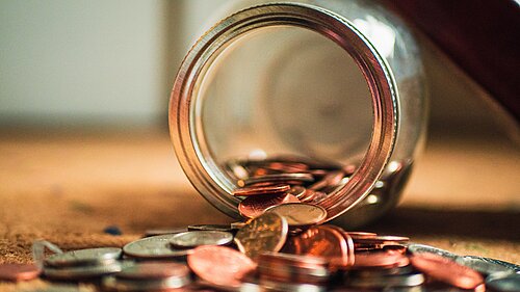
Query: Who's closer to the camera, pixel 183,141 or the copper penny at pixel 153,270?
Result: The copper penny at pixel 153,270.
Query: How far does the camera sit from the silver coin at pixel 145,284?
Result: Around 246 mm.
Query: How far does the camera sit from pixel 406,4?
Result: Around 347 mm.
Query: how far away is the tarnished coin at pixel 82,271 from the camera in this shot
Result: Around 257 mm.
Query: Distance of pixel 247,234 from the lens?
Result: Around 279 mm.
Query: Is the camera more than 200 mm away from pixel 467,15? Write 1 for yes and 0 for no.
Result: 1
